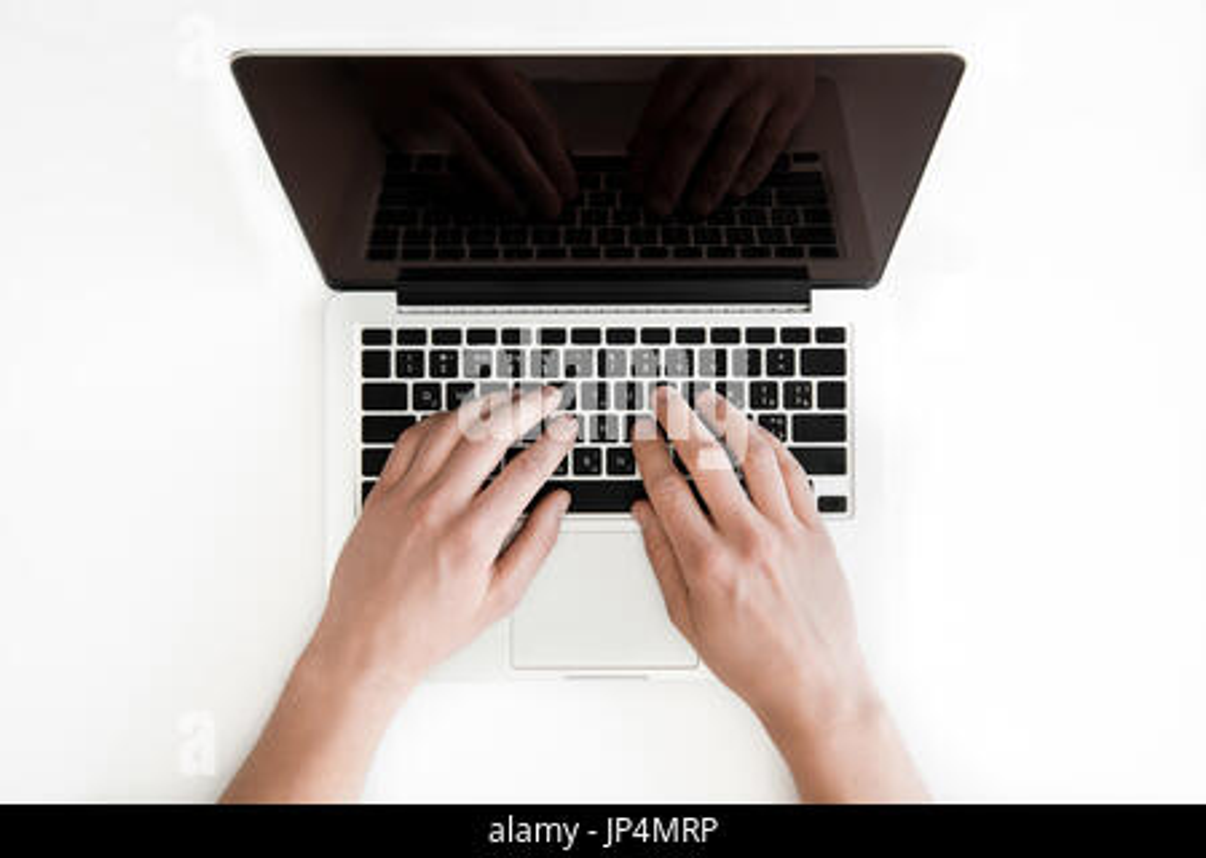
How long is the laptop keyboard at (612, 390), as best you can tell? Roughly is fine.
About 0.27 m

With the gripper opened to 0.5 m, will the laptop computer fit between the fingers? Yes or no?
Yes

How big is the laptop screen along its longest side? Roughly is fine.
About 0.32 m

How far would I have to move to get from the laptop keyboard at (612, 390) to the laptop computer at (593, 272) in a straight line? Roughly is fine.
About 0.07 m

